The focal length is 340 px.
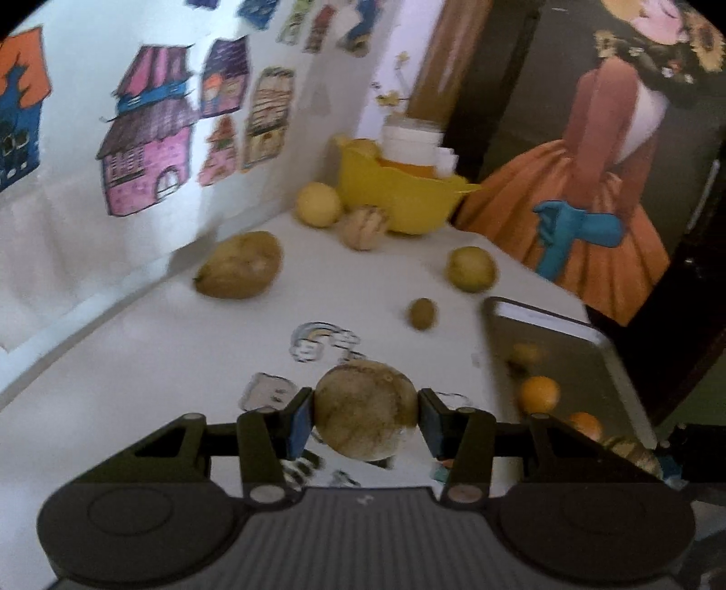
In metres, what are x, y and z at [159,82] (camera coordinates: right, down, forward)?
(-0.126, -0.142, 0.139)

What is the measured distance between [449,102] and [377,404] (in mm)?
549

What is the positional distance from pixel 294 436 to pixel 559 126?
2.724ft

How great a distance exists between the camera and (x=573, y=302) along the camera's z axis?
20.23 inches

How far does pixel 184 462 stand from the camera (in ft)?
0.215

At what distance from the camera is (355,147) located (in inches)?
17.46

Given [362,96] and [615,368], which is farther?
[362,96]

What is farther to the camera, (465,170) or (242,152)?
(465,170)

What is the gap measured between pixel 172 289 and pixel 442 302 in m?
0.271

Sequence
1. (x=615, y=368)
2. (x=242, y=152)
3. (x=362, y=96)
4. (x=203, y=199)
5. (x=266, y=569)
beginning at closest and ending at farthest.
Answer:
(x=266, y=569) < (x=203, y=199) < (x=242, y=152) < (x=615, y=368) < (x=362, y=96)

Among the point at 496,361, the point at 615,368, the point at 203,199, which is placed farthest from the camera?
the point at 615,368

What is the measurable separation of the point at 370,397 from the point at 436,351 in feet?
0.575

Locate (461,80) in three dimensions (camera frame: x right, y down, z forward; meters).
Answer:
(0.163, -0.401, 0.454)

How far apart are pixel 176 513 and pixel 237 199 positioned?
297 mm

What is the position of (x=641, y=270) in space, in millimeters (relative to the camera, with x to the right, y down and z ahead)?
(751, -121, 682)

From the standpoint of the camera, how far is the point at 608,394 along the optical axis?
0.307m

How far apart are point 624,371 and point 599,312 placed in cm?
58.3

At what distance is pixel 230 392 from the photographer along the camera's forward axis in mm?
194

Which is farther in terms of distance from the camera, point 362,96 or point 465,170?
point 465,170

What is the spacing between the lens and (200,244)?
0.895ft

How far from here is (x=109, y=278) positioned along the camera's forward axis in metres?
0.173

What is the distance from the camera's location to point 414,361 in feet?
0.898

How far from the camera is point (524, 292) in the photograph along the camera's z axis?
0.461m
